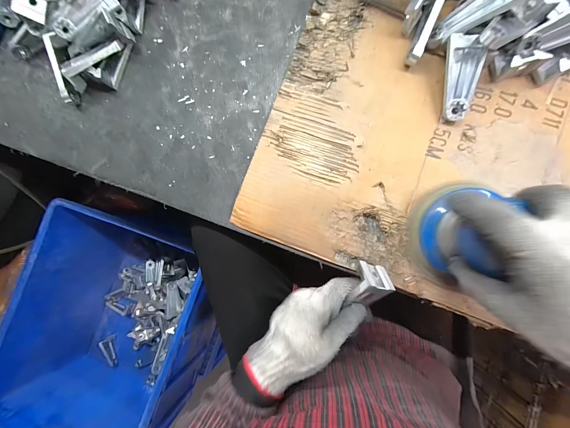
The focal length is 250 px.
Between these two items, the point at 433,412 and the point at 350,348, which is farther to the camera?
the point at 350,348

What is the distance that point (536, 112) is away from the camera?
313mm

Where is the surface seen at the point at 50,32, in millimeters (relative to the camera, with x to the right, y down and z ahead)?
(-346, -268, 373)

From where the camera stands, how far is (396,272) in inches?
12.45

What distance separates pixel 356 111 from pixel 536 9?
0.708 feet

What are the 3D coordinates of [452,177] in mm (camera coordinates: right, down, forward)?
(209, -46, 317)

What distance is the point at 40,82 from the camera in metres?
0.420

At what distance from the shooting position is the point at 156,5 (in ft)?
1.319

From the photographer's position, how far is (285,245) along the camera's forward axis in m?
0.337

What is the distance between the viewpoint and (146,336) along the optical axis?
0.751 meters

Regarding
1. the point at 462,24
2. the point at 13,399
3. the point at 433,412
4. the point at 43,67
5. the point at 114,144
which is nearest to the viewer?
the point at 433,412

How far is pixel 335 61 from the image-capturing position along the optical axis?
352mm

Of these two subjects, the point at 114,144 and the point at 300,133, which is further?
the point at 114,144

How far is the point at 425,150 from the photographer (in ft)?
1.069

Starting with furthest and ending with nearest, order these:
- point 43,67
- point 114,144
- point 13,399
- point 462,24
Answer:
point 13,399, point 43,67, point 114,144, point 462,24

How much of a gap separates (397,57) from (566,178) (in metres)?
0.254

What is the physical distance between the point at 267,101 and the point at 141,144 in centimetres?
20.0

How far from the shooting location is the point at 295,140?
13.67 inches

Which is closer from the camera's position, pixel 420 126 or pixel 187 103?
pixel 420 126

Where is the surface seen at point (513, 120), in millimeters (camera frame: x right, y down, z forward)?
(283, -116, 314)

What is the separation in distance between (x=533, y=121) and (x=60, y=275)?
1.007 meters

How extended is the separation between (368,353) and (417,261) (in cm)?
15.3

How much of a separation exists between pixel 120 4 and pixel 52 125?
212 mm
